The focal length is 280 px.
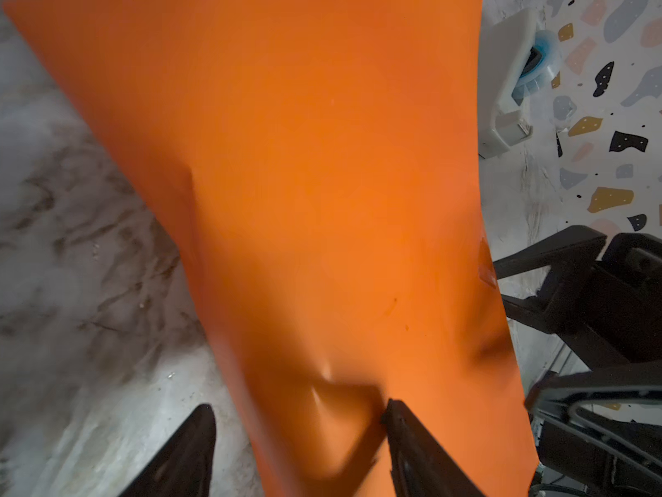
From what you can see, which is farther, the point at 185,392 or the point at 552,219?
the point at 552,219

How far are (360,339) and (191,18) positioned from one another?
9.1 cm

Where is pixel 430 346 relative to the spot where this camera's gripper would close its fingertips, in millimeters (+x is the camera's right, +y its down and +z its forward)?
(50, -16, 24)

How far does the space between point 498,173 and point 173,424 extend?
397mm

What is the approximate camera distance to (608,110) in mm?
505

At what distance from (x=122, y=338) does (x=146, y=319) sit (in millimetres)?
11

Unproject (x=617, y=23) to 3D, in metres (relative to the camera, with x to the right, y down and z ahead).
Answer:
(0.425, -0.315, 0.478)

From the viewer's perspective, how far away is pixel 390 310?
0.333ft

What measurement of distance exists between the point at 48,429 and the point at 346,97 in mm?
155

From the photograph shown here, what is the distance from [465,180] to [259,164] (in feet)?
0.332

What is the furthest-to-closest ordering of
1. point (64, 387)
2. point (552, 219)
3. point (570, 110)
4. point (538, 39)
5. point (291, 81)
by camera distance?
point (570, 110) → point (552, 219) → point (538, 39) → point (64, 387) → point (291, 81)

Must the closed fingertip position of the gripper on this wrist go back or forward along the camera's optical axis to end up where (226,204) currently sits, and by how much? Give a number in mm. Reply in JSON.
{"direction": "back", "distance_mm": 28}

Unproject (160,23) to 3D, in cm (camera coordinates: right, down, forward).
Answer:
(-3.7, -4.6, 5.9)

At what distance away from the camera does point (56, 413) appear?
9.5cm

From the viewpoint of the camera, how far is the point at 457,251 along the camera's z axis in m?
0.130

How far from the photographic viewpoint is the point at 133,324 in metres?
0.112

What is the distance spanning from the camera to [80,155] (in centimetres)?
10.4

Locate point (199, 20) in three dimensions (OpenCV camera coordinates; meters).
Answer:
(-0.030, -0.047, 0.061)

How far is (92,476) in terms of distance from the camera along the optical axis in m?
0.100

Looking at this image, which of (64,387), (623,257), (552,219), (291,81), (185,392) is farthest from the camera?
(552,219)

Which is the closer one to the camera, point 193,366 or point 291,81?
point 291,81

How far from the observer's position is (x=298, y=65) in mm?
74

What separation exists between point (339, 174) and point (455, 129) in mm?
70

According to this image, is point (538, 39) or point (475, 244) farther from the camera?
point (538, 39)

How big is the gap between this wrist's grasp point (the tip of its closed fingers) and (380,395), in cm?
2.8

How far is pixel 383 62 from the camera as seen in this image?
94 mm

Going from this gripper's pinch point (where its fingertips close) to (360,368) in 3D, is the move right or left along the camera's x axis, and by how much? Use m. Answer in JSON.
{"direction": "right", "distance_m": 0.019}
